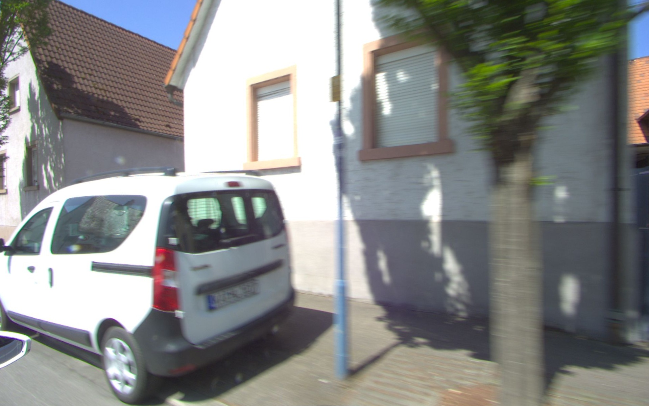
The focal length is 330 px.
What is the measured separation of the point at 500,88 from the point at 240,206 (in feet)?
7.04

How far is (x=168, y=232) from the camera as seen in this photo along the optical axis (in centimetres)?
243

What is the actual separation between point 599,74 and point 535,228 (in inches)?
35.1

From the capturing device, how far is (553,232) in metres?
3.57

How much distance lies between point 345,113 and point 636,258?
3.19 m

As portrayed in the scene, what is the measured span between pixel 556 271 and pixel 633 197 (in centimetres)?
99

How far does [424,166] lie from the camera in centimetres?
438

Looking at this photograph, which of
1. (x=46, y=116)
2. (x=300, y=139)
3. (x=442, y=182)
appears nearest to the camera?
(x=442, y=182)

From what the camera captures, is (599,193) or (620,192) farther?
(599,193)

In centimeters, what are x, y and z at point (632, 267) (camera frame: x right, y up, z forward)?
(303, -55, 327)

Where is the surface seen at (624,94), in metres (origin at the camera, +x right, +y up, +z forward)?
(2.94, 1.08, 3.25)

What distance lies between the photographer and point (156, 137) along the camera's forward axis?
12.6 meters

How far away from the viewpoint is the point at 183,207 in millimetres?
2452

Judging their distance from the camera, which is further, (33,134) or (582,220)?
(33,134)

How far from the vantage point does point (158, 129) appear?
12.7 m

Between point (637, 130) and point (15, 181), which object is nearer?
point (637, 130)

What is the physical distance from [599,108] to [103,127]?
12.8 meters

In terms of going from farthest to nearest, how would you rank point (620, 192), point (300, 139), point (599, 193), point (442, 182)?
1. point (300, 139)
2. point (442, 182)
3. point (599, 193)
4. point (620, 192)

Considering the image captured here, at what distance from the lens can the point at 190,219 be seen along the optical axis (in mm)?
2521

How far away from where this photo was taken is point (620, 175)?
10.6 feet

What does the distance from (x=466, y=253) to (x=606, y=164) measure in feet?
5.40

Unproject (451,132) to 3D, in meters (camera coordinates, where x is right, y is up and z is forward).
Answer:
(1.60, 0.94, 4.19)

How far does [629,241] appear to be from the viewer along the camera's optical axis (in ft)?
10.8
